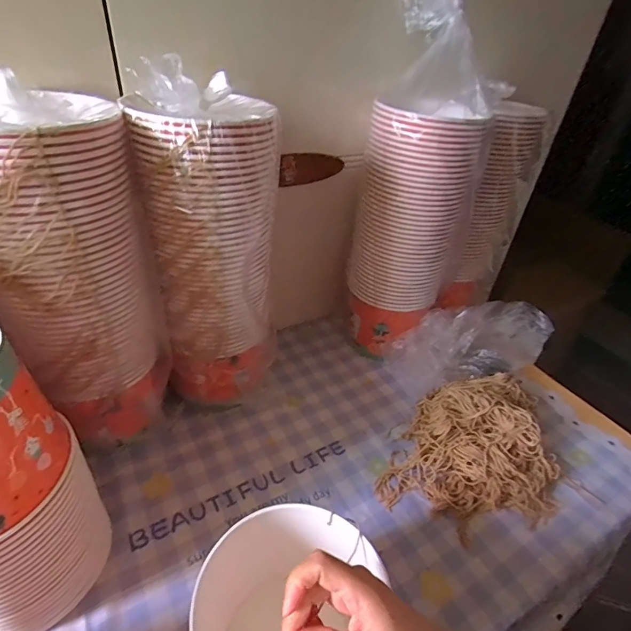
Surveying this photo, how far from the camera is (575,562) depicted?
52.7 cm

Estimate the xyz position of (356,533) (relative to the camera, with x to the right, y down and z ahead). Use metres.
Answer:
(0.039, 0.210, 0.393)

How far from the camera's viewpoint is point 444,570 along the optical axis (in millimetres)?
494

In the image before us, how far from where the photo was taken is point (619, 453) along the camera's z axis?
684 mm

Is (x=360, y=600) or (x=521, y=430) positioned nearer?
(x=360, y=600)

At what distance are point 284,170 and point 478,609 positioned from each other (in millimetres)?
641

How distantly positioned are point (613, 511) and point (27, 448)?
746mm

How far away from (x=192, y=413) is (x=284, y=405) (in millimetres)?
146

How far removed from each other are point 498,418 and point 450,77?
19.07 inches

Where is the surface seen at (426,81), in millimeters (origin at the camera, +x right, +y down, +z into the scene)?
(148, -311, 541)

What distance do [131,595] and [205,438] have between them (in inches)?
8.25

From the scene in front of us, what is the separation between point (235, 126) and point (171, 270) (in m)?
0.183

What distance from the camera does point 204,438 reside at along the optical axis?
61.2 centimetres

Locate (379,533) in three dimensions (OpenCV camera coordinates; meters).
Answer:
(0.081, 0.277, 0.517)

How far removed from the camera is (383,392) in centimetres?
72.7

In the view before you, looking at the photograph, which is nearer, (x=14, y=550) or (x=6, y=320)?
(x=14, y=550)

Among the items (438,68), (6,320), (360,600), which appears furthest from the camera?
(438,68)

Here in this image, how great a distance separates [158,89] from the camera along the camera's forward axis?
0.396m

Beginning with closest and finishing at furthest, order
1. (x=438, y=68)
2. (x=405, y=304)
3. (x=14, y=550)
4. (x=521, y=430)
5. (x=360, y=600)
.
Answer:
(x=360, y=600), (x=14, y=550), (x=438, y=68), (x=521, y=430), (x=405, y=304)

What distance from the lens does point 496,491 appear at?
1.840 ft

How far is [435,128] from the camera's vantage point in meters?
0.542

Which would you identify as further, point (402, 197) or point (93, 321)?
point (402, 197)

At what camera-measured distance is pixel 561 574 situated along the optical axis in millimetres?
509
